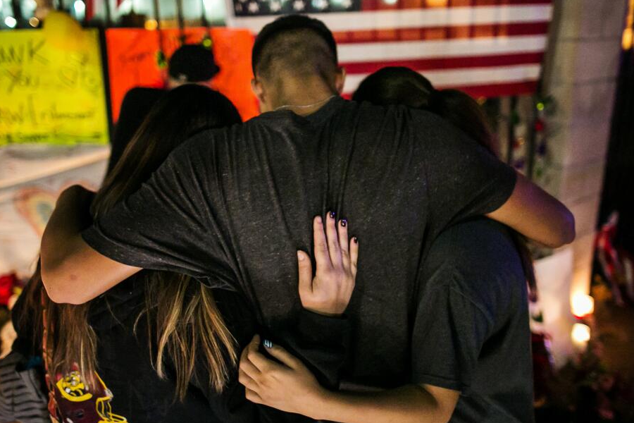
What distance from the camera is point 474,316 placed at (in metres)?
1.49

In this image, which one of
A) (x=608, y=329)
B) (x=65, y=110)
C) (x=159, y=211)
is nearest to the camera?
(x=159, y=211)

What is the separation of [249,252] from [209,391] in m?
0.42

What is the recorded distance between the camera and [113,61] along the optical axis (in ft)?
11.5

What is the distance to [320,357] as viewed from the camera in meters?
1.42

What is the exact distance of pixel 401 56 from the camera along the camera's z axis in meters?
3.38

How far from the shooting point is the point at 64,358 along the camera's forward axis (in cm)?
151

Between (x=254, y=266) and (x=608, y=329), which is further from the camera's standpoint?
(x=608, y=329)

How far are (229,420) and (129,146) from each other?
90 centimetres

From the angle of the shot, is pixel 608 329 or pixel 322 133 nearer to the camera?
pixel 322 133

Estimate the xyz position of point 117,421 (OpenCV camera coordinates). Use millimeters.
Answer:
(-606, 639, 1515)

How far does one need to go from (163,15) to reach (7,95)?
4.36 ft

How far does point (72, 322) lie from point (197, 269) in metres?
0.43

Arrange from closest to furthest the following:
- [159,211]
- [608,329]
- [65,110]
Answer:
[159,211] < [65,110] < [608,329]

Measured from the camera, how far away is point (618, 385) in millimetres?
3270

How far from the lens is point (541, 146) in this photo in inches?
155

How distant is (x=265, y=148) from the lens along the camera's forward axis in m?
1.38

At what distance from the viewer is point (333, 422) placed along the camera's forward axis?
1636 mm

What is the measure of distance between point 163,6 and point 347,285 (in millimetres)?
3094

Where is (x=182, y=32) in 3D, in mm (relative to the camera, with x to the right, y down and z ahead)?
(-942, -1251, 3444)

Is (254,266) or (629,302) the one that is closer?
(254,266)

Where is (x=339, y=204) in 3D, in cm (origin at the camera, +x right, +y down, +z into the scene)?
(6, -2, 140)

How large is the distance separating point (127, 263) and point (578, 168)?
145 inches
